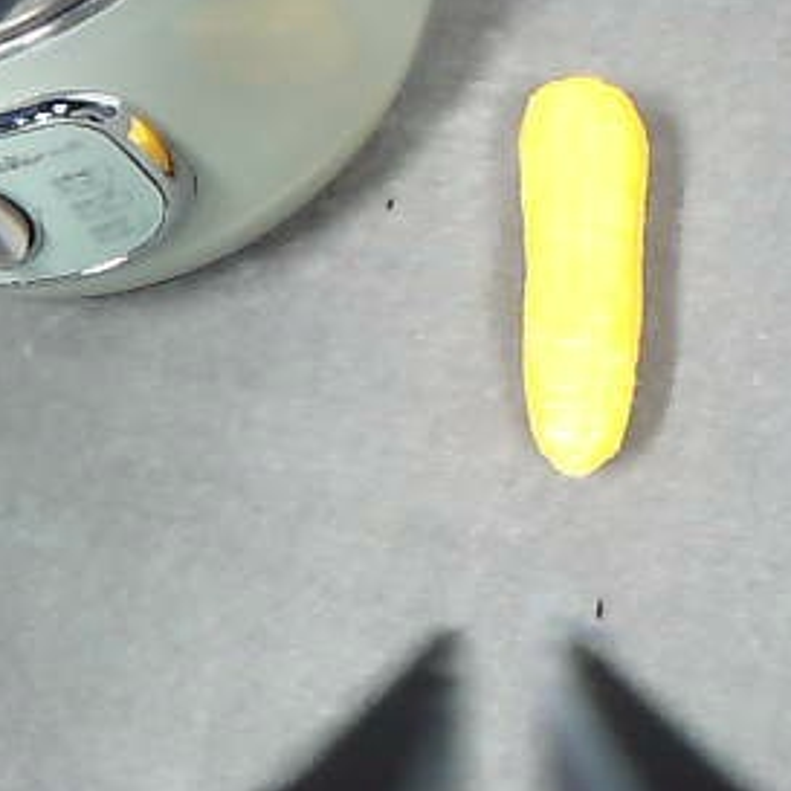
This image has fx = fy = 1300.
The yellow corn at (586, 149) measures 3.5 cm across.
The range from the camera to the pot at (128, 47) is 35.0 cm.
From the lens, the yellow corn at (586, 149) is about 40.8 cm away.
